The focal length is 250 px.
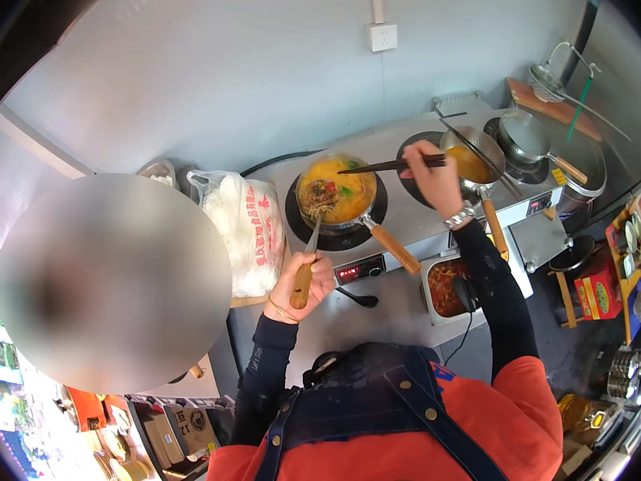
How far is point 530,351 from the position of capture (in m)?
0.247

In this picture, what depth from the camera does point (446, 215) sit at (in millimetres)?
347

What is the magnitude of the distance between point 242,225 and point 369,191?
32.5 cm

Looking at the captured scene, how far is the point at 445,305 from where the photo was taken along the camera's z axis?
0.576m

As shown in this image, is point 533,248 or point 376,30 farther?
point 533,248

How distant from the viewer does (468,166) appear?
0.592 m

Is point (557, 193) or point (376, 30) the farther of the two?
point (557, 193)

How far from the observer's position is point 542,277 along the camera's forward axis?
1.127m

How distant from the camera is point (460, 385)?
0.772 feet

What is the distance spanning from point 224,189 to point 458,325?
81.1 centimetres

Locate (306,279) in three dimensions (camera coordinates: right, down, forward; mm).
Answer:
(-19, 51, 326)

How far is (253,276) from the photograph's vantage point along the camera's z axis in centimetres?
64.4

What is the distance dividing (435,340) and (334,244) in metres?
0.441

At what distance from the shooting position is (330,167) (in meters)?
0.636

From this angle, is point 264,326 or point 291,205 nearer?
point 264,326

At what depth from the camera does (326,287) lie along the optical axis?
385 millimetres

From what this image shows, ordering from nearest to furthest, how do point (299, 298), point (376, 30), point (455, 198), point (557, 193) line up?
point (299, 298) < point (455, 198) < point (376, 30) < point (557, 193)

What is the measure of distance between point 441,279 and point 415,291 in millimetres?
133

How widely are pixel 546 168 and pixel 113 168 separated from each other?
1.647m

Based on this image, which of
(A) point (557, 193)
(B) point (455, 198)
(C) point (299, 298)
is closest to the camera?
(C) point (299, 298)

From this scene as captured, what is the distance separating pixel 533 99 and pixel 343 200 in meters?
1.124

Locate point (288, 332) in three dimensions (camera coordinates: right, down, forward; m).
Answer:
(-0.049, 0.142, 0.360)

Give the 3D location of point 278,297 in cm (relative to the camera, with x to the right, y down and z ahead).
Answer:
(-6.1, 8.2, 34.8)
